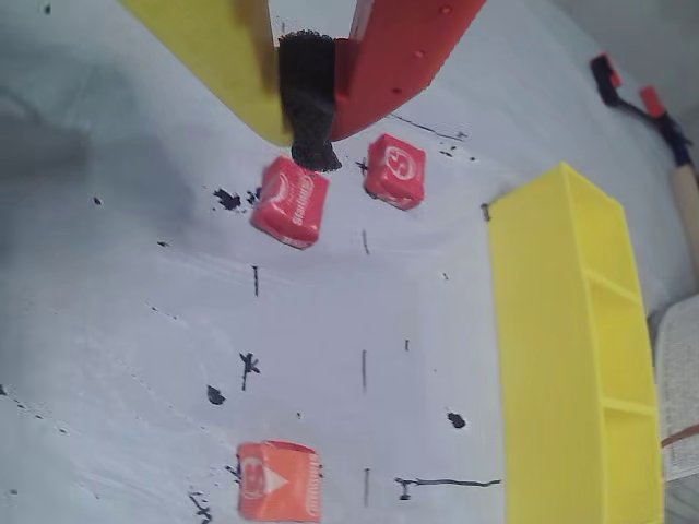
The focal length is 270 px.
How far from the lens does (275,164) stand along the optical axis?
0.731ft

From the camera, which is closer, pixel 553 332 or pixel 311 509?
pixel 311 509

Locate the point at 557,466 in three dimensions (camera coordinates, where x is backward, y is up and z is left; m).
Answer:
(-0.248, -0.191, -0.201)

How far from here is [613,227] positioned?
0.342m

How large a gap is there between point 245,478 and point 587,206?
46.4 cm

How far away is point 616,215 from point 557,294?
0.171m

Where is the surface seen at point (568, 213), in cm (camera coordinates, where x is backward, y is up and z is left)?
(-28.7, 5.2, -24.3)

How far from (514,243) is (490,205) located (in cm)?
6.2

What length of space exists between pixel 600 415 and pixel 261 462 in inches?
11.30

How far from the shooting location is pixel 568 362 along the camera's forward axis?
0.854 feet

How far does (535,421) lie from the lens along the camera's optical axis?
269mm

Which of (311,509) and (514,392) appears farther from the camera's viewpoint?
(514,392)

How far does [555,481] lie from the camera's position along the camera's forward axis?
246 mm

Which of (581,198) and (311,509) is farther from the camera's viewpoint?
(581,198)

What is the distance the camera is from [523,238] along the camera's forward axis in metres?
0.315

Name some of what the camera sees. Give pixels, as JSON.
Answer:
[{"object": "red candies", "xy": [292, 201]}]

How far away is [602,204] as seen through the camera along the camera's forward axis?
1.115 feet

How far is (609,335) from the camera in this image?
0.323 m
